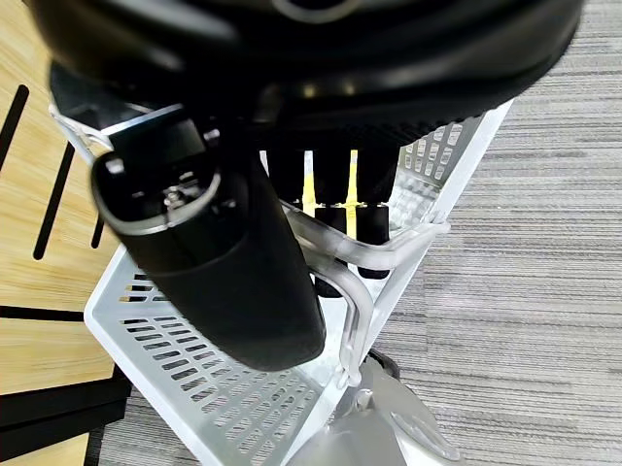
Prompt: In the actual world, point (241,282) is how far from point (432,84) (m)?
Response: About 0.054 m, straight-line.

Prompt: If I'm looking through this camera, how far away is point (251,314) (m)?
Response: About 0.075 m.

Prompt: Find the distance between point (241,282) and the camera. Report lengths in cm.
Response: Roughly 6.7 cm.

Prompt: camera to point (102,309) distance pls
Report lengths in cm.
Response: Estimated at 31.9 cm.

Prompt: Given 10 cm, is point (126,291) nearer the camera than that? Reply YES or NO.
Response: NO

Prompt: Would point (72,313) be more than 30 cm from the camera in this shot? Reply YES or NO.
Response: YES

